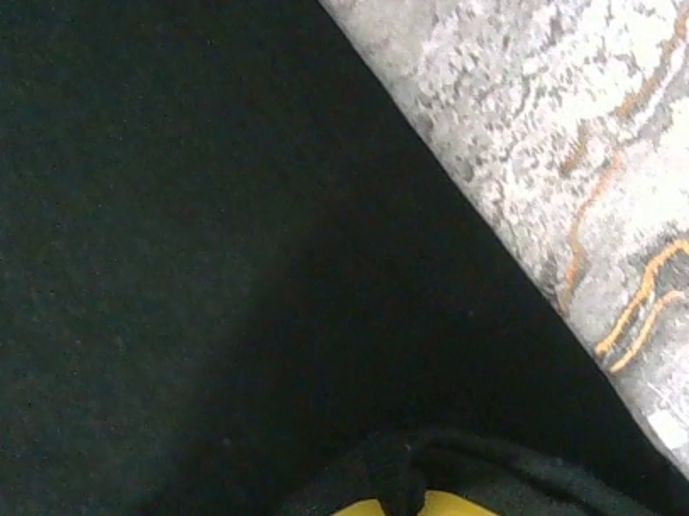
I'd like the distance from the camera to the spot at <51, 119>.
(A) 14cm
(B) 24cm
(A) 14cm
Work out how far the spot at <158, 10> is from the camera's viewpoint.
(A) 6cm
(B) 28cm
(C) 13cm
(C) 13cm
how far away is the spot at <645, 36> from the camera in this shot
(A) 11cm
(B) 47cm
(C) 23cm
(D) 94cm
(A) 11cm
